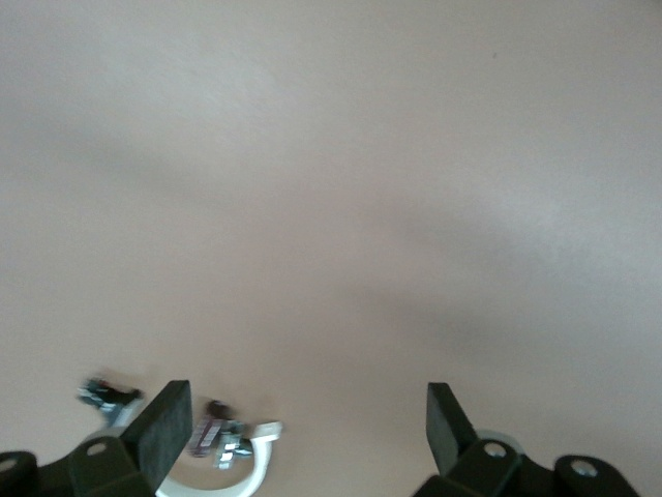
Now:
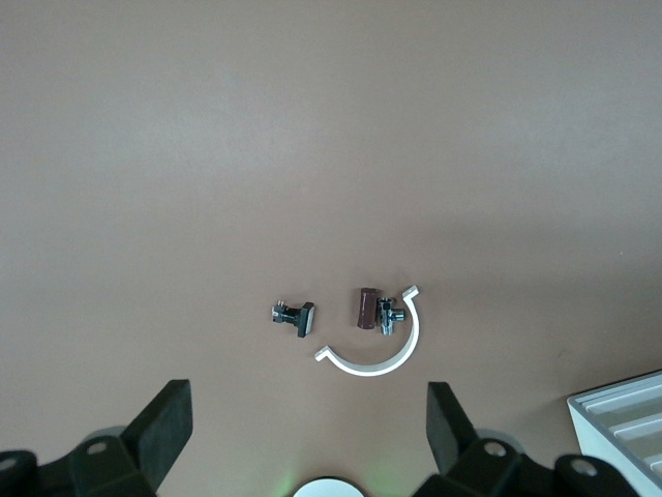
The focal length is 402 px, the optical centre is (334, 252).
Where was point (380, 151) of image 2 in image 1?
[296, 245]
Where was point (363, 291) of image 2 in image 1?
[211, 405]
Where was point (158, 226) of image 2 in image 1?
out of view
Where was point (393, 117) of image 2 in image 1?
[330, 210]
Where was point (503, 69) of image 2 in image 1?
[496, 210]
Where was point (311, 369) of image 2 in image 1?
hidden
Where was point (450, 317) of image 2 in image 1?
[309, 470]
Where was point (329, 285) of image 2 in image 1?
[171, 379]
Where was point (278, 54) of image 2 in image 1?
[204, 56]
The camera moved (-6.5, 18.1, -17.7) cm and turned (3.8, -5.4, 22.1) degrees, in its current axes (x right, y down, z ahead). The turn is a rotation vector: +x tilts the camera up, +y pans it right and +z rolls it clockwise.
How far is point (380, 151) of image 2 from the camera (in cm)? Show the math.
Same point in image 1: (296, 245)
Lens distortion: small
Corrected for the turn = (296, 245) rotated by (-3.8, 5.4, -22.1) degrees = (338, 279)
Disparity in y = 279 - 151 = 128 px
Pixels from centre = 279 - 252 = 27 px
Depth = (focal length * move down - pixels from centre * move ahead) / disparity = (402 * 18.1 - 27 * (-17.7)) / 128 = (7276.2 - (-477.9)) / 128 = 7754.1 / 128 = 60.6 cm
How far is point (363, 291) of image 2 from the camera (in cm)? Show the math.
Same point in image 1: (211, 405)
Lens distortion: small
Corrected for the turn = (211, 405) rotated by (-3.8, 5.4, -22.1) degrees = (319, 462)
Disparity in y = 462 - 291 = 171 px
Pixels from centre = 462 - 252 = 210 px
Depth = (focal length * move down - pixels from centre * move ahead) / disparity = (402 * 18.1 - 210 * (-17.7)) / 171 = (7276.2 - (-3717)) / 171 = 10993.2 / 171 = 64.3 cm
